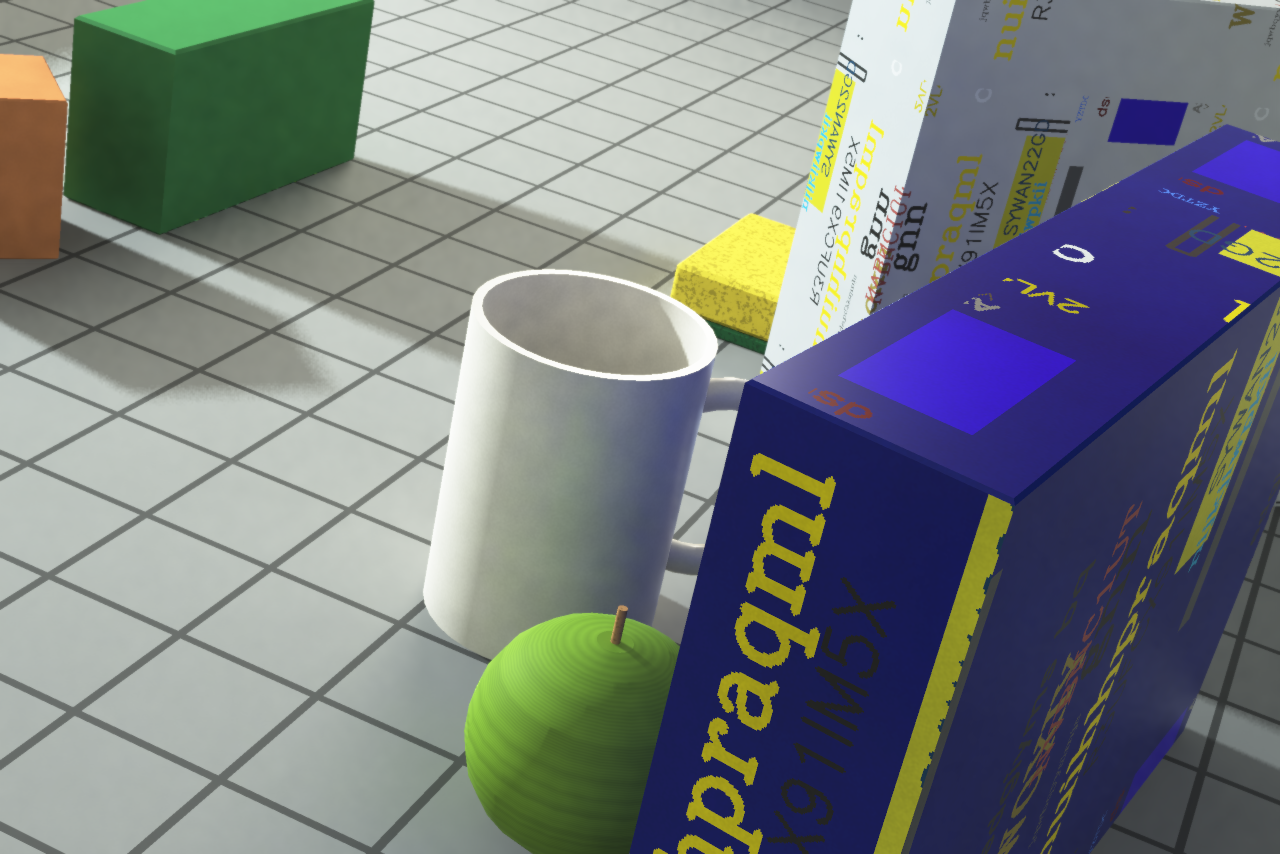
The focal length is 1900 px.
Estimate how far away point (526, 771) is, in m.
0.462
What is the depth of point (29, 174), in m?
0.731
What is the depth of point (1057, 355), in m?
0.362
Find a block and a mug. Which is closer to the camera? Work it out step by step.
Block: pixel (210, 103), depth ≈ 78.9 cm
Mug: pixel (568, 454), depth ≈ 53.3 cm
Compare the depths: 53.3 < 78.9
Answer: mug
